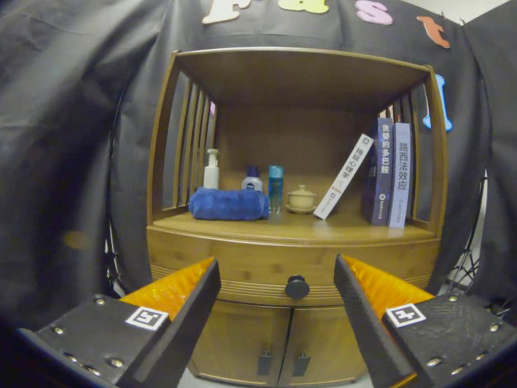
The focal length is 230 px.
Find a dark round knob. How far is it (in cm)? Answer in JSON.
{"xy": [297, 287], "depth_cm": 30.0}
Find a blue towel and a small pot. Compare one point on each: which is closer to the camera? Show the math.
Blue towel: at (214, 205), depth ≈ 44.4 cm
Small pot: at (300, 198), depth ≈ 60.3 cm
Depths: 44.4 < 60.3
Closer to the camera: blue towel
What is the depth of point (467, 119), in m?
0.727
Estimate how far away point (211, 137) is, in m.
0.681
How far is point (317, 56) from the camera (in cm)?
38.4
